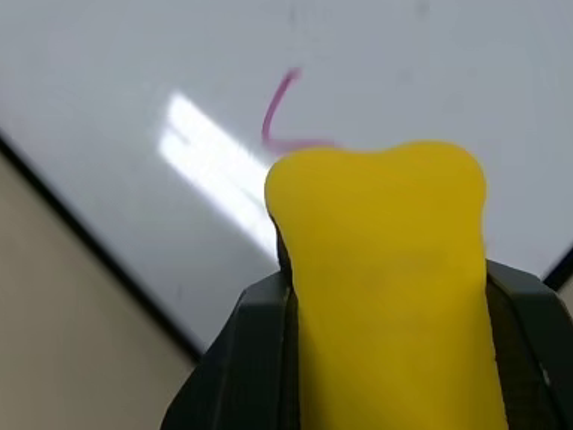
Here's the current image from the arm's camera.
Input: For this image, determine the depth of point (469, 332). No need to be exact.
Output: Approximately 8 cm
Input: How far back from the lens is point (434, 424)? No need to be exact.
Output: Approximately 7 cm
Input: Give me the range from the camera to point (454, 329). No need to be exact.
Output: Approximately 8 cm
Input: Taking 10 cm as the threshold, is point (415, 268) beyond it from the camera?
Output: No
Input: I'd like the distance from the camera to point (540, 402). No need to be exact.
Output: Approximately 6 cm
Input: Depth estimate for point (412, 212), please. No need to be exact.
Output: Approximately 9 cm
